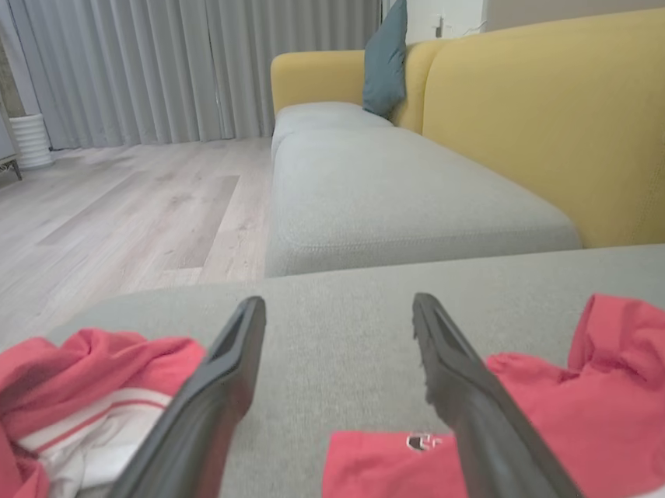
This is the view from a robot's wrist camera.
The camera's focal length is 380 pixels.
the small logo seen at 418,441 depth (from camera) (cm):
18.6
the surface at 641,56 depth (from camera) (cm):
59.8
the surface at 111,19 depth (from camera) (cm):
315.4
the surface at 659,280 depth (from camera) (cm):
39.0
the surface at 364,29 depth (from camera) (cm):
343.6
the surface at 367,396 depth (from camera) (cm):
26.7
